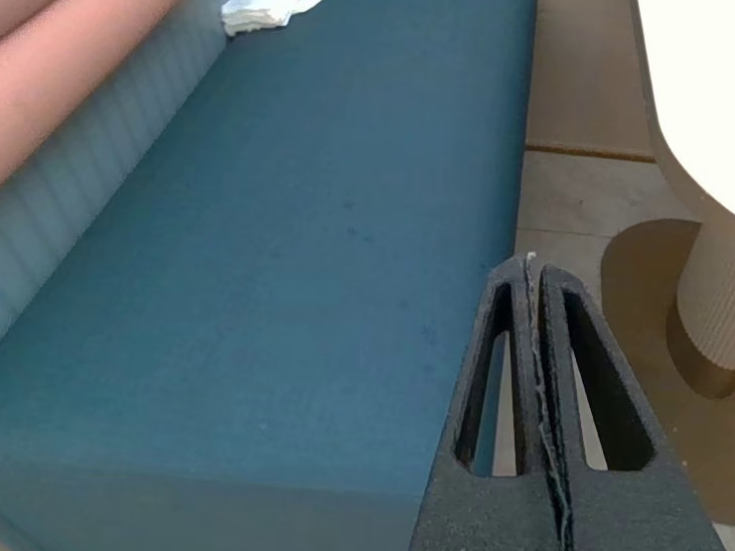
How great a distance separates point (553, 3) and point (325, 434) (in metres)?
1.330

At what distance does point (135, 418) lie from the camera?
660 mm

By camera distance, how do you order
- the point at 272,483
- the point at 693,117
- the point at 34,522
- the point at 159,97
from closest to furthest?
1. the point at 693,117
2. the point at 272,483
3. the point at 34,522
4. the point at 159,97

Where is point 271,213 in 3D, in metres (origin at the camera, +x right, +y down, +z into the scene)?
(-0.116, -0.077, 0.866)

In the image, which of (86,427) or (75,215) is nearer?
(86,427)

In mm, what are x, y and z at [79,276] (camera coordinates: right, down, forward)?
(-325, 3, 813)

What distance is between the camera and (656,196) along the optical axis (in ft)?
5.405

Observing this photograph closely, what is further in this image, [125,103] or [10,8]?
[125,103]

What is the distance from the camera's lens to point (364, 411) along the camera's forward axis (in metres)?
0.638

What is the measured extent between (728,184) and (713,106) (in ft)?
0.297

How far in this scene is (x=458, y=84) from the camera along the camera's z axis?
3.503 feet

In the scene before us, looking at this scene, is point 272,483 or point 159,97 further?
point 159,97

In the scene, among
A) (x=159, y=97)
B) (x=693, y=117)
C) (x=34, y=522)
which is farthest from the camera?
(x=159, y=97)

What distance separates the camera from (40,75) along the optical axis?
71.0cm

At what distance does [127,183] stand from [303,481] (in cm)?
53.0

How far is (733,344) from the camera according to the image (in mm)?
1062

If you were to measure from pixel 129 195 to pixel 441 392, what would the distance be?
52.0cm

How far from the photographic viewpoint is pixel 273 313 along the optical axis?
29.15 inches

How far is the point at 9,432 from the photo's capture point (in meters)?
0.669

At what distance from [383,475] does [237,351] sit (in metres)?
0.213

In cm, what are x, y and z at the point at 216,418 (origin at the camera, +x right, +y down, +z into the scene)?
(-14.1, 13.8, 64.9)

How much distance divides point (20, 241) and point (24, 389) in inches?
6.56

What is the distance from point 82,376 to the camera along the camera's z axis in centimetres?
70.3
